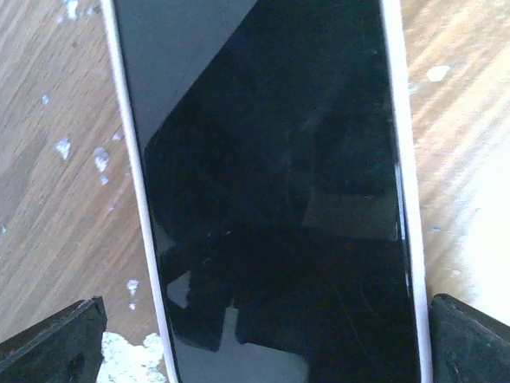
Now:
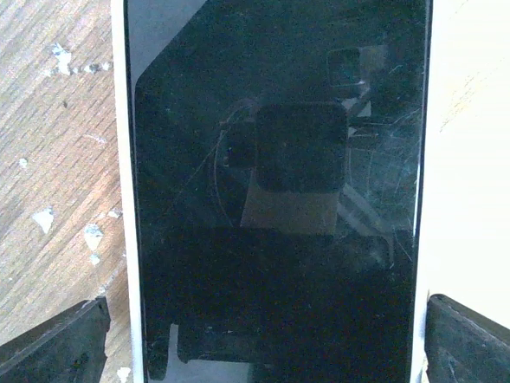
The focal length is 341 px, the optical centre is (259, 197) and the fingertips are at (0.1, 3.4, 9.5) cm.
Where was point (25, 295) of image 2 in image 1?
[52, 216]
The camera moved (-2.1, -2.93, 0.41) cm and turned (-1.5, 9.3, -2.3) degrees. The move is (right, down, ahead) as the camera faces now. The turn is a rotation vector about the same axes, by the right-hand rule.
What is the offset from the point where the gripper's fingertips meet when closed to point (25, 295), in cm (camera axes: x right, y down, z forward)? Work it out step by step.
Match in image 1: (52, 216)
Lens distortion: small
Without the rotation = (52, 216) rotated by (1.5, -9.3, 2.3) degrees = (-33, 198)
Parallax in y = 198 − 295 = -97 px
Pixels from centre = 198 − 197 = 1 px
Depth = (focal length × move down − pixels from centre × move ahead) / parallax = (341 × (-2.93) − 1 × 0.41) / (-97) = (-999.13 − 0.41) / (-97) = -999.54 / (-97) = 10.3 cm
Right of the camera = (x − centre x) × depth / focal length = (25 − 259) × 10.3 / 341 = -7.1 cm
Down from the camera = (y − centre y) × depth / focal length = (295 − 197) × 10.3 / 341 = 3.0 cm
Offset = (right, down, depth) − fingertips = (-7.1, 3.0, 10.3) − (0.1, 3.4, 9.5) = (-7.2, -0.4, 0.8) cm
Would the fingertips close on that exact spot? no
